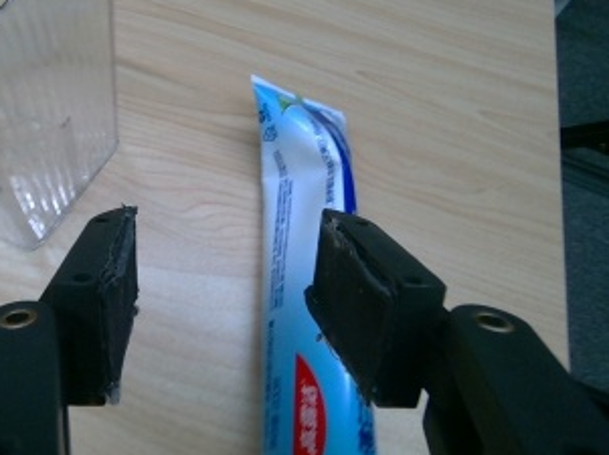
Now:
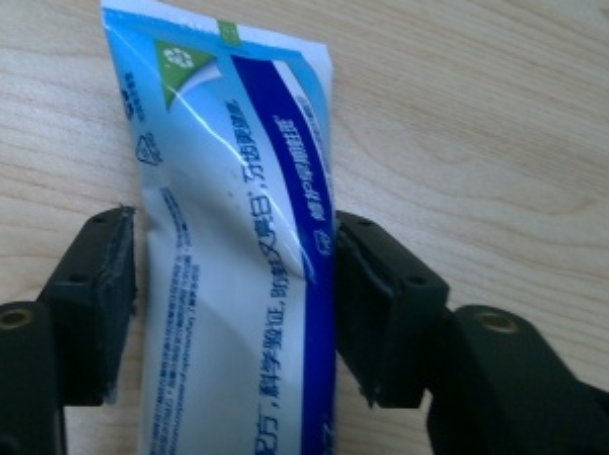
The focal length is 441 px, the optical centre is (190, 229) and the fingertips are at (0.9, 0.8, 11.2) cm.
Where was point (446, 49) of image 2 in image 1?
[401, 122]
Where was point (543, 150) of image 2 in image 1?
[455, 166]
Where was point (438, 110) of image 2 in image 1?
[400, 146]
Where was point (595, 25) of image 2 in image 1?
[475, 116]
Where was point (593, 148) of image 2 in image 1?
[481, 167]
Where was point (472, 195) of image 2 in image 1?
[421, 182]
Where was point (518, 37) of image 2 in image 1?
[437, 119]
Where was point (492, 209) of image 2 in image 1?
[431, 189]
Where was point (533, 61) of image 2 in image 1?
[445, 129]
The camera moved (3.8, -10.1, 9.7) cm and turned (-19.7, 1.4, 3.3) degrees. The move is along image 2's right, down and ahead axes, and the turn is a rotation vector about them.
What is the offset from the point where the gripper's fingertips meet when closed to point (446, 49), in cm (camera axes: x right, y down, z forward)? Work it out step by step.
Match in image 1: (401, 122)
Lens distortion: small
Without the rotation = (401, 122) rotated by (19.7, -1.4, -3.3) degrees = (410, -73)
Disparity in y = -73 - 49 = -122 px
Pixels from centre = -73 - 229 = -302 px
Depth = (focal length × move down - pixels from centre × move ahead) / disparity = (441 × (-10.1) - (-302) × 9.7) / (-122) = (-4454.1 - (-2929.4)) / (-122) = -1524.7 / (-122) = 12.5 cm
Right of the camera = (x - centre x) × depth / focal length = (446 - 190) × 12.5 / 441 = 7.3 cm
Down from the camera = (y - centre y) × depth / focal length = (49 - 229) × 12.5 / 441 = -5.1 cm
Offset = (right, down, depth) - fingertips = (7.3, -5.1, 12.5) - (0.9, 0.8, 11.2) = (6.4, -5.9, 1.3) cm
Between the fingers? no
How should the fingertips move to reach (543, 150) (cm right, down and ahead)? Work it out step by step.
Match in image 1: (455, 166)
Lens distortion: small
Without the rotation = (455, 166) rotated by (19.7, -1.4, -3.3) degrees = (463, -19)
Disparity in y = -19 - 150 = -169 px
Pixels from centre = -19 - 229 = -248 px
Depth = (focal length × move down - pixels from centre × move ahead) / disparity = (441 × (-10.1) - (-248) × 9.7) / (-169) = (-4454.1 - (-2405.6)) / (-169) = -2048.5 / (-169) = 12.1 cm
Right of the camera = (x - centre x) × depth / focal length = (543 - 190) × 12.1 / 441 = 9.7 cm
Down from the camera = (y - centre y) × depth / focal length = (150 - 229) × 12.1 / 441 = -2.2 cm
Offset = (right, down, depth) - fingertips = (9.7, -2.2, 12.1) - (0.9, 0.8, 11.2) = (8.8, -3.0, 0.9) cm
Between the fingers? no
